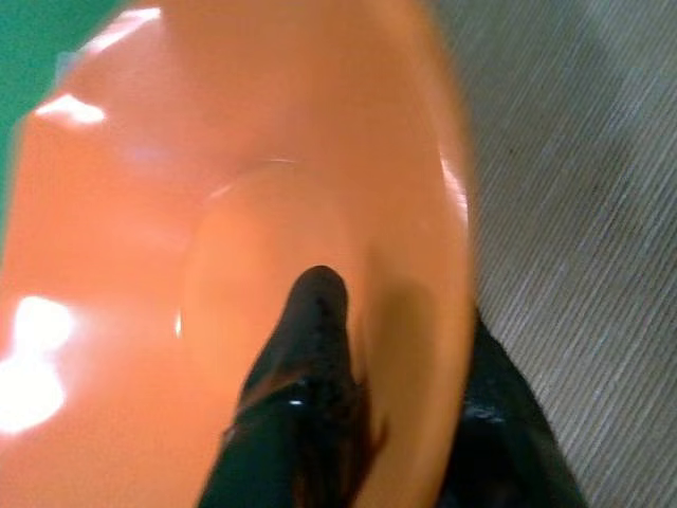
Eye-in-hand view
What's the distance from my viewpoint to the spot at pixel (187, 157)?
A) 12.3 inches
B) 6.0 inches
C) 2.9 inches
B
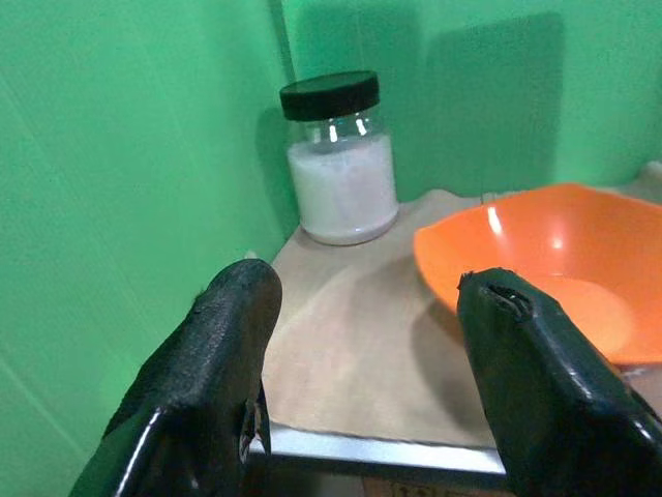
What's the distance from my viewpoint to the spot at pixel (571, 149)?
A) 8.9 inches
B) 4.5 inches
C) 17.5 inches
C
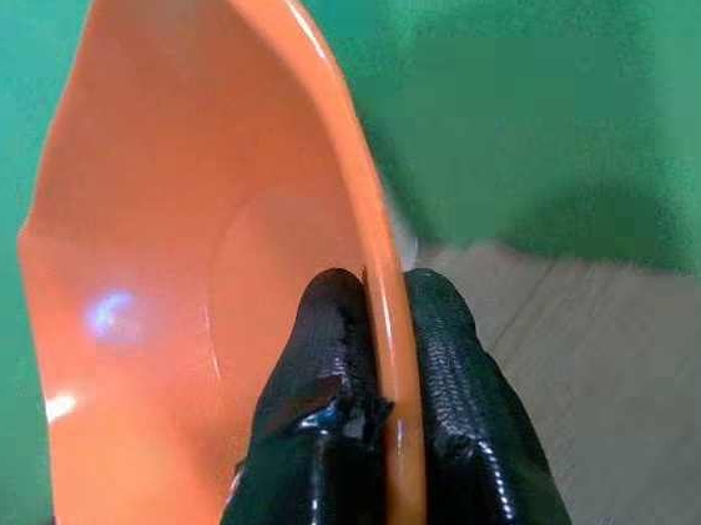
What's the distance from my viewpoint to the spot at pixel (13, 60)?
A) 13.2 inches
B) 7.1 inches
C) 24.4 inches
A
